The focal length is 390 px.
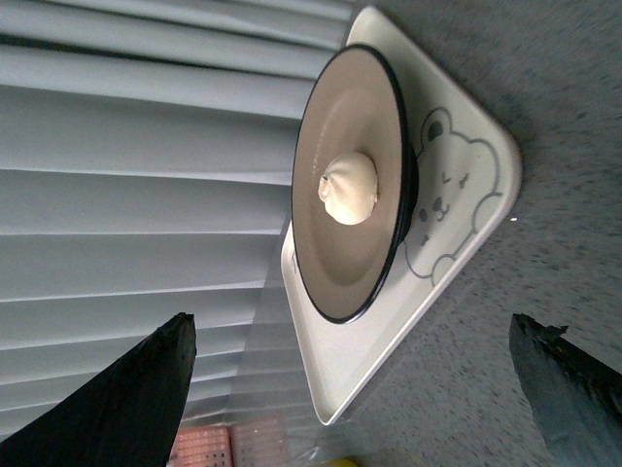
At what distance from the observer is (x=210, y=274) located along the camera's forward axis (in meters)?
0.725

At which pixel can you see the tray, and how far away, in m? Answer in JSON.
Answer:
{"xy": [326, 379], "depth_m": 0.453}

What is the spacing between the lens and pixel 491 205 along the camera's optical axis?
0.218 m

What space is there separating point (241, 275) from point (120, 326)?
10.14 inches

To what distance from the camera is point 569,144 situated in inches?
7.17

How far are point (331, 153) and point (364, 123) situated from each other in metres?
0.058

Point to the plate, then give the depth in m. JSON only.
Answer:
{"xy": [329, 262], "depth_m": 0.373}

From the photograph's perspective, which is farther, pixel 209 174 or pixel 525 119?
pixel 209 174

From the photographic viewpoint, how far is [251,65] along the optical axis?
445 millimetres

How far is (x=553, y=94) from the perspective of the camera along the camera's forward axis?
19.0 cm

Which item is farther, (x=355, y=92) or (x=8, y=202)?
(x=8, y=202)

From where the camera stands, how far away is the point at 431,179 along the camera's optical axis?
27.2cm

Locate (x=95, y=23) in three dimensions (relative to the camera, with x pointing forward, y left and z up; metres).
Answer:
(0.382, 0.215, 0.214)

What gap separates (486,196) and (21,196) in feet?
1.838

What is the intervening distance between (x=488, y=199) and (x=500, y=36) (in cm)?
9.5

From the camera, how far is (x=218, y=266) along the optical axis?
2.374ft

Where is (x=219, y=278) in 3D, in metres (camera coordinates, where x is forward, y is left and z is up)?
(0.735, 0.175, -0.077)

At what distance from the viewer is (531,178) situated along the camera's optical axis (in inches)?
7.91

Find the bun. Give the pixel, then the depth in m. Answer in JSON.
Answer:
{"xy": [350, 188], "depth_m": 0.304}

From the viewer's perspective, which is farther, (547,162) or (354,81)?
(354,81)
